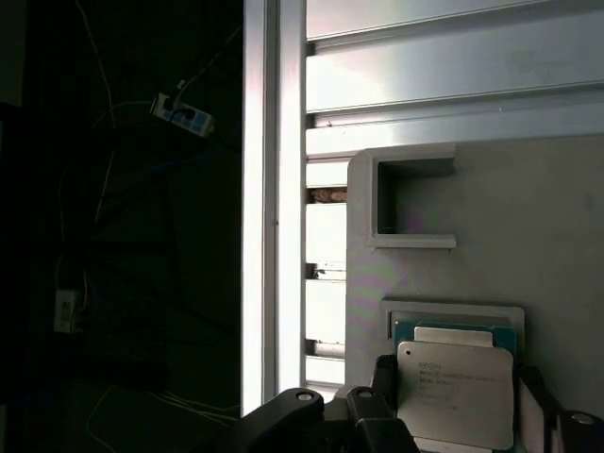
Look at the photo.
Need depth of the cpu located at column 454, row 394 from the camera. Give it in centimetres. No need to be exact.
Somewhere near 16 cm.

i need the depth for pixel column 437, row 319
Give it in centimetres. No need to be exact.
Around 16 cm.

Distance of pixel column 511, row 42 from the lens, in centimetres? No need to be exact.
I'd say 15 cm.

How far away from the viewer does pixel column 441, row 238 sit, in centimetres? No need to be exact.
It's 14 cm away.

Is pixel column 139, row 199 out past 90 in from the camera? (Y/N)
N

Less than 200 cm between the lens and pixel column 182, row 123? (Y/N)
Y

